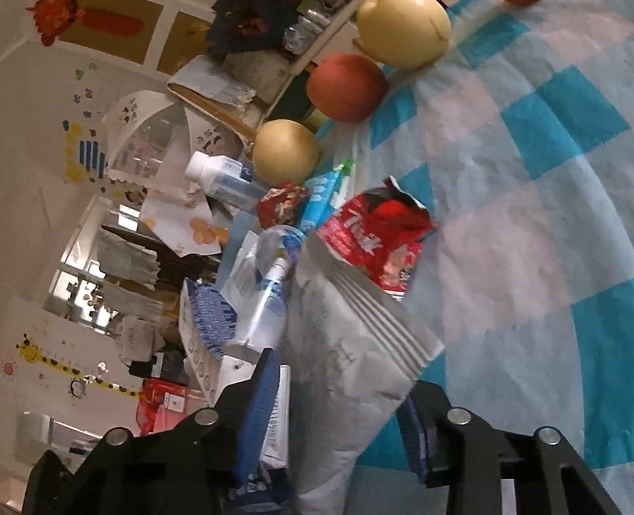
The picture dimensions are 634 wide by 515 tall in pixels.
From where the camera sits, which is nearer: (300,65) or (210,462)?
(210,462)

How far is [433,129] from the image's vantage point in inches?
7.28

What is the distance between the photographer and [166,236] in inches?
50.97

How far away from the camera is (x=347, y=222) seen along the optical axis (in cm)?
17.2

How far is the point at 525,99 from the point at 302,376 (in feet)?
0.571

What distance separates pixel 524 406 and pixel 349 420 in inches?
2.39

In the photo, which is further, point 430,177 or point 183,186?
point 183,186

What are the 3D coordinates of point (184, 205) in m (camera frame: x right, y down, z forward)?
(-0.602, -0.240, 1.325)

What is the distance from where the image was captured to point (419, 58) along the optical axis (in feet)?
0.701

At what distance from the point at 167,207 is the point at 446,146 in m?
1.375

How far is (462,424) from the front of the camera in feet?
0.226

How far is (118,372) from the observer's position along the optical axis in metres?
2.748

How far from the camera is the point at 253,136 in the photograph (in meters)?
1.309

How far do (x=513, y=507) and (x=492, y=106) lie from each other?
0.632 ft

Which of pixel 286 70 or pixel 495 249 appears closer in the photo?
pixel 495 249

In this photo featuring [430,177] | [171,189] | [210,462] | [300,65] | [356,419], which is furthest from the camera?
[171,189]

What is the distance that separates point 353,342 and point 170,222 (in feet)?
4.635

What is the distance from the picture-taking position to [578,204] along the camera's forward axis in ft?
0.284

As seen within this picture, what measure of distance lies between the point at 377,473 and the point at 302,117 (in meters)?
1.546

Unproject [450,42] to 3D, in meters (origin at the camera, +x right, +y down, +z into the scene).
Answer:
(0.110, -0.187, 0.204)

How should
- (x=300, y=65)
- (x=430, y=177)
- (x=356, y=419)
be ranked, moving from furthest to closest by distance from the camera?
(x=300, y=65) > (x=430, y=177) > (x=356, y=419)

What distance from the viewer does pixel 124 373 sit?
2.780 metres

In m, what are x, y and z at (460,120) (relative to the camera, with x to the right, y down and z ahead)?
(0.086, -0.085, 0.164)
